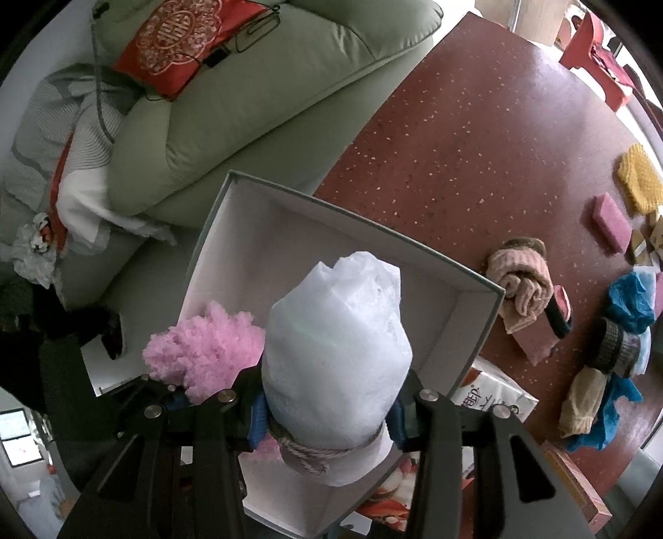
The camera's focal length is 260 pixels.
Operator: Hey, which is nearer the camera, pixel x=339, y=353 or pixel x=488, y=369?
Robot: pixel x=339, y=353
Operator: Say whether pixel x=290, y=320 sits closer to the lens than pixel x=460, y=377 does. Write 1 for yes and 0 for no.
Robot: 1
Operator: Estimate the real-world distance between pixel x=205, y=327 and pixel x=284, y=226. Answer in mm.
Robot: 124
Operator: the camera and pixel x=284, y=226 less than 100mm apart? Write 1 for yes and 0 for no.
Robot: 0
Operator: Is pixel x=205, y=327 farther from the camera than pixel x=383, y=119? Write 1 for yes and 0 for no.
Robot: 0
